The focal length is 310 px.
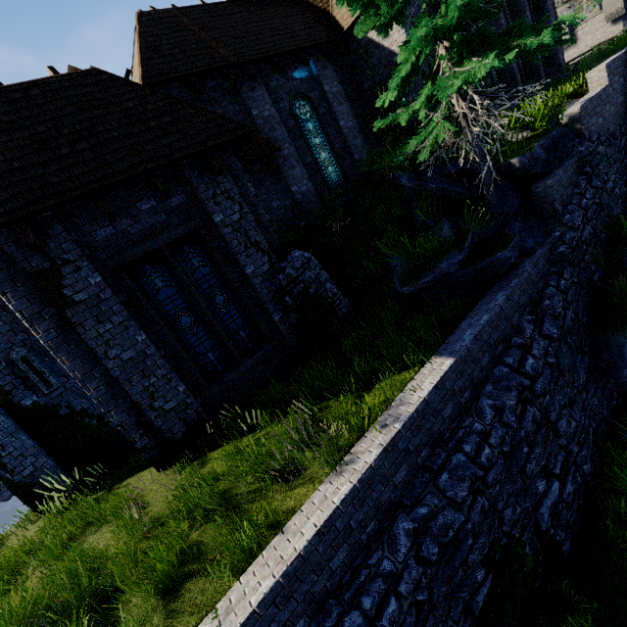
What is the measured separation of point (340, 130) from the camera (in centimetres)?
1391

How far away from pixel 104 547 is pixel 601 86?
1901 centimetres

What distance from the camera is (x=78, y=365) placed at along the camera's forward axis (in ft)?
21.4

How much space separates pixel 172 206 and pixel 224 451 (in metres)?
5.75

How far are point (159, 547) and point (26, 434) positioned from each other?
20.9 ft

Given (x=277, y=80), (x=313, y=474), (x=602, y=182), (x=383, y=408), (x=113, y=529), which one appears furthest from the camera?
(x=277, y=80)

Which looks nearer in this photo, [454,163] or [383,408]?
[383,408]

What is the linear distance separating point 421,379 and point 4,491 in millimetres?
91241

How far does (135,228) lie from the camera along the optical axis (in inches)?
279

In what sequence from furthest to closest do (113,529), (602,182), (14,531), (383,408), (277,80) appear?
1. (277,80)
2. (602,182)
3. (14,531)
4. (113,529)
5. (383,408)

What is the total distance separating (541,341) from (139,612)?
8.63 meters

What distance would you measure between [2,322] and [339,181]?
12.5m

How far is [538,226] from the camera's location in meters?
8.43

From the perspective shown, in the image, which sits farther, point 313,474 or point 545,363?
point 545,363

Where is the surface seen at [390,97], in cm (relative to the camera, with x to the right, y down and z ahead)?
(216, -607, 880)

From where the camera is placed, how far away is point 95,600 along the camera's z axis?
492 centimetres

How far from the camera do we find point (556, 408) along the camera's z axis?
6.45 m

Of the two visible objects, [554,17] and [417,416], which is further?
[554,17]

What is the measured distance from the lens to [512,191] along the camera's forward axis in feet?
28.4

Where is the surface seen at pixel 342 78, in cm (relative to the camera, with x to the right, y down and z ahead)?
(129, -1051, 1404)

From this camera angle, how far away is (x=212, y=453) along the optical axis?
23.2ft

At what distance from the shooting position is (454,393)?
232 inches

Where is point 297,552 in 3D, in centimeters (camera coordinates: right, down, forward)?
(-21, 312, 410)
